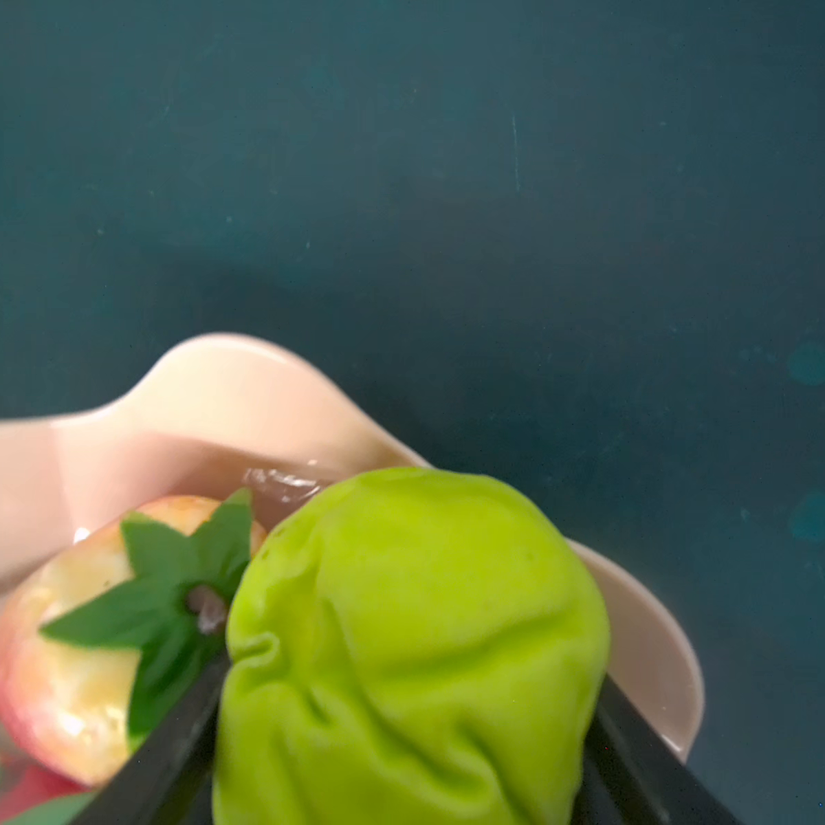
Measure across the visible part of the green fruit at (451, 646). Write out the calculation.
Actual size ≈ 5.8 cm
Edge pixels: (228, 646), (608, 646)
Size in pixels = 608 − 228 = 380 px
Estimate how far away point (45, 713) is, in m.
0.088
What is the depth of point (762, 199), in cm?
14.8
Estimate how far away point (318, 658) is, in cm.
6.6
